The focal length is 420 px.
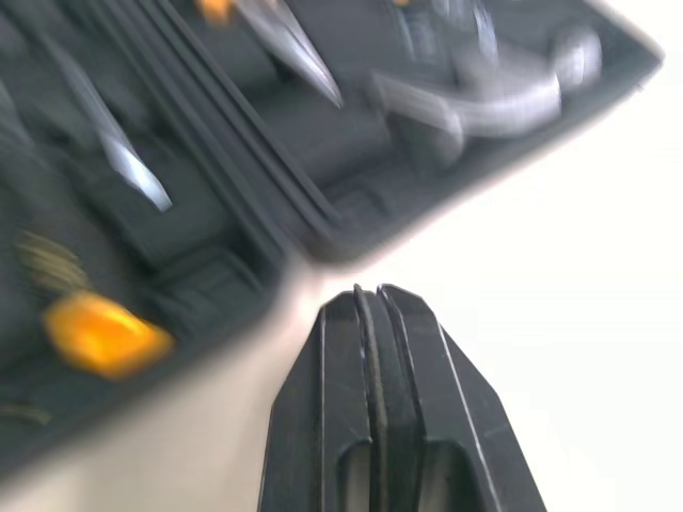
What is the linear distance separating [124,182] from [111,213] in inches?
0.42

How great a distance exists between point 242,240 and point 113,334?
40 millimetres

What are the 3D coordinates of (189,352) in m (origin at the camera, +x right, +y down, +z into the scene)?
(-0.037, 0.023, 0.101)

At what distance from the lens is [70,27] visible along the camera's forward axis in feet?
0.49

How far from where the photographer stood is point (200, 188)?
4.85 inches

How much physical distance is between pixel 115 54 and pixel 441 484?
0.533ft

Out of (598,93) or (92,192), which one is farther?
(598,93)

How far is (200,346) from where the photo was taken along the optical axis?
0.10 meters

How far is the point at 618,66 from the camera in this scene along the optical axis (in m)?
0.16

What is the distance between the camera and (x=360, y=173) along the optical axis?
131mm

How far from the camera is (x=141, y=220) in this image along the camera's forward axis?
0.383 feet

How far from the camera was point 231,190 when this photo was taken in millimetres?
123

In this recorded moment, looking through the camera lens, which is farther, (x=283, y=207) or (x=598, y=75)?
(x=598, y=75)

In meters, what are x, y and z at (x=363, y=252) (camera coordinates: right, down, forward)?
(0.006, -0.002, 0.121)

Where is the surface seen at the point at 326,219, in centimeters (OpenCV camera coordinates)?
(-0.5, -1.2, 12.2)

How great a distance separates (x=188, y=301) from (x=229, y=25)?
10.4 cm

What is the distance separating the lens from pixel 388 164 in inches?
5.28

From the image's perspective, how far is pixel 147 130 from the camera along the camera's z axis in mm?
130

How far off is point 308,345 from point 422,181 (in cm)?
7.9

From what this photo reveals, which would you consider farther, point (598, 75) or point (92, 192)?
point (598, 75)

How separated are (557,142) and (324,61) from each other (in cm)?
8.7
